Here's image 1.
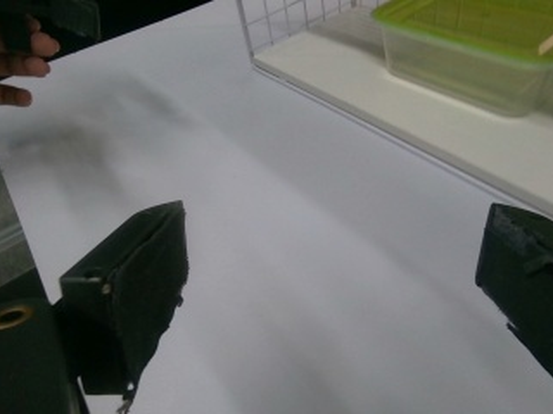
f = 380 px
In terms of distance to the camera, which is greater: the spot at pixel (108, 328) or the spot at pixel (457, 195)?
spot at pixel (457, 195)
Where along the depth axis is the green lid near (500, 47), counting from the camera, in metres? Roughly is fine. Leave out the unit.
0.23
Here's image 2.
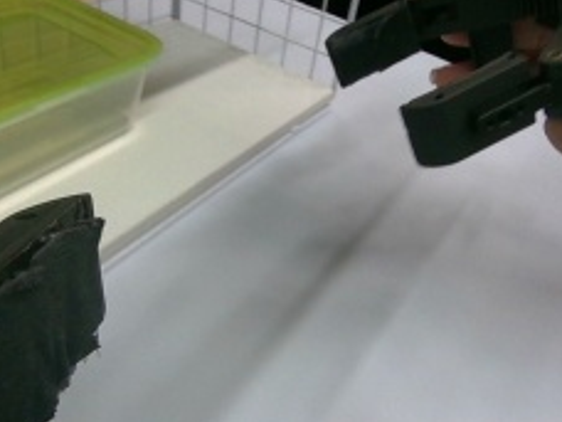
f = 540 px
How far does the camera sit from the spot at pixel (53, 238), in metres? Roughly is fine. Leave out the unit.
0.08
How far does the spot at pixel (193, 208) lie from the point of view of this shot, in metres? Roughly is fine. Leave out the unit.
0.29
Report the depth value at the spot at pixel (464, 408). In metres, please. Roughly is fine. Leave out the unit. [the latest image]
0.22
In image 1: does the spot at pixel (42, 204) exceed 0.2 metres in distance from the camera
Yes.
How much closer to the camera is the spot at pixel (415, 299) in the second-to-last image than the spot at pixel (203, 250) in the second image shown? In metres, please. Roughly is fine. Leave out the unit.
0.07
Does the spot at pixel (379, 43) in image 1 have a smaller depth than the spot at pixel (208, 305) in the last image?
No.
